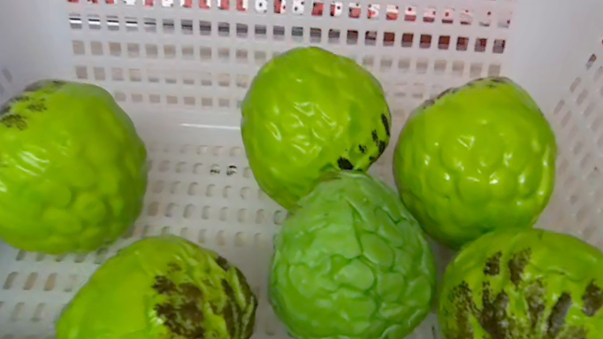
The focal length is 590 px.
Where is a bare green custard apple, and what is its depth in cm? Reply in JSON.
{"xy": [156, 327], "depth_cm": 19.0}
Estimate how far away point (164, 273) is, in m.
0.20
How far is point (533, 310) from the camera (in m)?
0.20
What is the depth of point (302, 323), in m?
0.23
